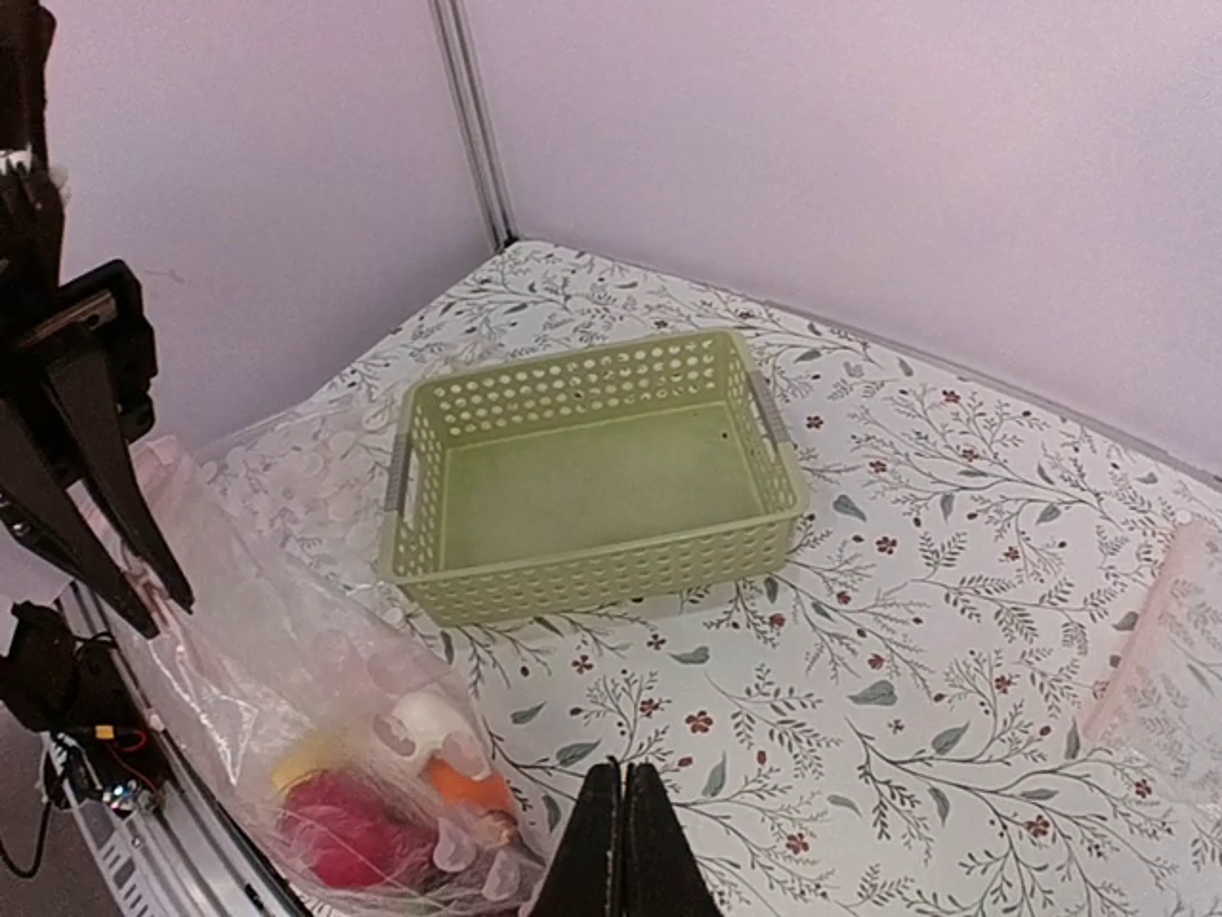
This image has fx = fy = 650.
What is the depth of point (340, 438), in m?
0.64
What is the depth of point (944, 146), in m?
0.48
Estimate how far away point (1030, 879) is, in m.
0.29
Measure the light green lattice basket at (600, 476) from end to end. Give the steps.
Physical size ≈ 29.4 cm
Edge pixels: (387, 515), (789, 440)
Apparent size = √((789 − 387)² + (515 − 440)²) = 409 px
